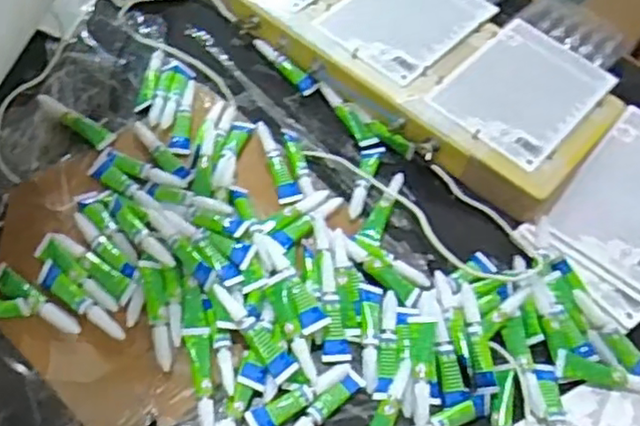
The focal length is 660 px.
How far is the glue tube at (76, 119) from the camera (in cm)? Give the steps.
Edges: (37, 95), (110, 144)
True span ≈ 7.8 cm
Span in pixels = √((110 − 37)² + (144 − 95)²) = 88 px
Depth = focal length × true span / span in pixels = 660 × 7.8 / 88 = 58.5 cm
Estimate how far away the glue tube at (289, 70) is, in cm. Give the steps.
Edges: (257, 38), (312, 94)
True span ≈ 7.7 cm
Span in pixels = √((312 − 257)² + (94 − 38)²) = 78 px
Depth = focal length × true span / span in pixels = 660 × 7.7 / 78 = 65.2 cm
